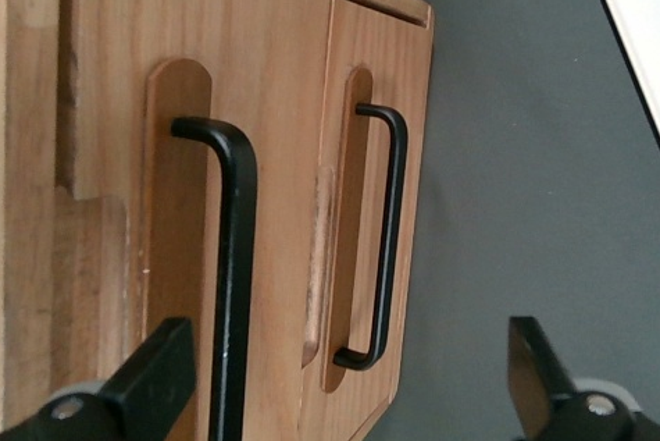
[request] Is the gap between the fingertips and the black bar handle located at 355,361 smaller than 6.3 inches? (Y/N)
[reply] N
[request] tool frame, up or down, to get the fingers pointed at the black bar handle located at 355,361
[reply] down
